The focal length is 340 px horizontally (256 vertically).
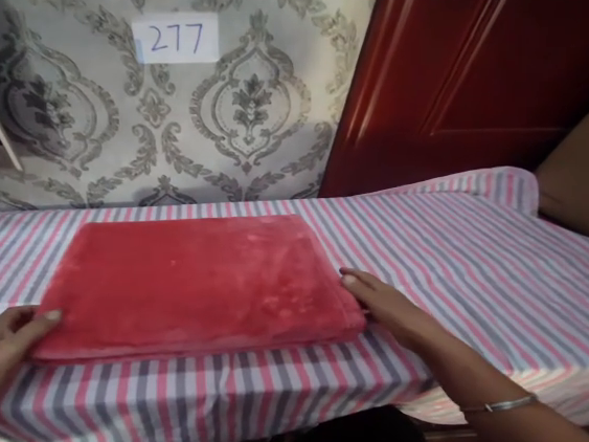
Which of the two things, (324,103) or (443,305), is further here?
(324,103)

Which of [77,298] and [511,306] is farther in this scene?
[511,306]

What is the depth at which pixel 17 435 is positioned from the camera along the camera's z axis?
0.897 feet

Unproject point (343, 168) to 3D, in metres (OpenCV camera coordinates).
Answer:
(0.092, -0.135, 0.792)

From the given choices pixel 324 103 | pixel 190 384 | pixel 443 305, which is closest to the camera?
pixel 190 384

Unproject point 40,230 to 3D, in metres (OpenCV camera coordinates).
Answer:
(-0.473, 0.015, 0.557)

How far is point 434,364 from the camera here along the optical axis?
0.326m

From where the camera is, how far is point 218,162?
2.403ft

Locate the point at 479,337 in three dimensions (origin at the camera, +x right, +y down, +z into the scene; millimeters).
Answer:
(235, 200, 465)

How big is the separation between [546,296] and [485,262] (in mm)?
102

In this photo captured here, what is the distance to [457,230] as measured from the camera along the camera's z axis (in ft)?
2.430

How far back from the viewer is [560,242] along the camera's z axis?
29.42 inches

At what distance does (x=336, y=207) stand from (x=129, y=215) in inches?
65.05

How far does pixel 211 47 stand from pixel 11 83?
12.80 inches

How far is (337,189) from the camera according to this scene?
0.819m

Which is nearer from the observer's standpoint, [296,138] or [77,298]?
[77,298]

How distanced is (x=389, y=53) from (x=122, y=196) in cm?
57.9

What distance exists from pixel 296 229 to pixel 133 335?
12.15 inches

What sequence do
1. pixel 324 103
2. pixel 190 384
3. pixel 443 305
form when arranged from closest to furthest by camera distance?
1. pixel 190 384
2. pixel 443 305
3. pixel 324 103

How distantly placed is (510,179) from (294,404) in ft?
2.756

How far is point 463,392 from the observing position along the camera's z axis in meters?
0.306

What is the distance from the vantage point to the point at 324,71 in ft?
2.245

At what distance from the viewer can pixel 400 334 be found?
0.348 meters
